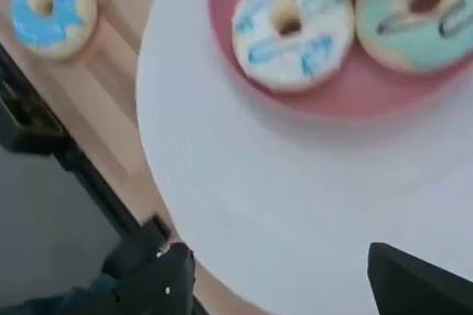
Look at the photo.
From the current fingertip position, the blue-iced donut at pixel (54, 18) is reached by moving 18cm left, 9cm up and 24cm forward.
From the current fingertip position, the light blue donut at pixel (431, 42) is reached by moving 9cm right, 7cm up and 13cm forward.
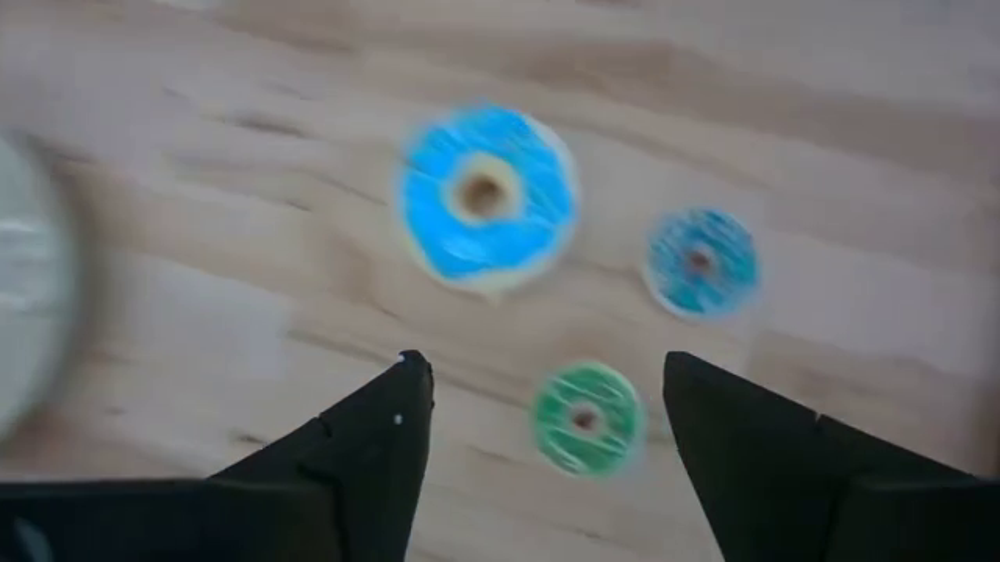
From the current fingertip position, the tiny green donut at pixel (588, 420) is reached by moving 3cm right, 7cm down and 9cm forward.
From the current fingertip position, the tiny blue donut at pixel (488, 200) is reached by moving 2cm left, 1cm up and 13cm forward.
